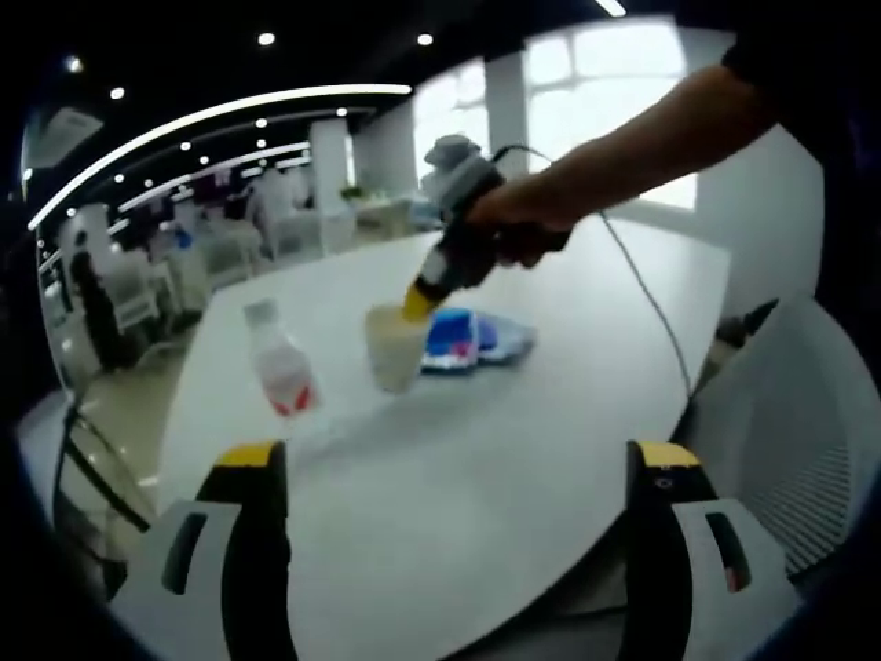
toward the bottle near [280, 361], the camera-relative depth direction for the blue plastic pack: closer
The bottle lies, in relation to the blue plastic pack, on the left side of it in the image.
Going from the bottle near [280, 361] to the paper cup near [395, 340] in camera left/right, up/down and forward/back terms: 10 cm right, 2 cm up and 7 cm forward.
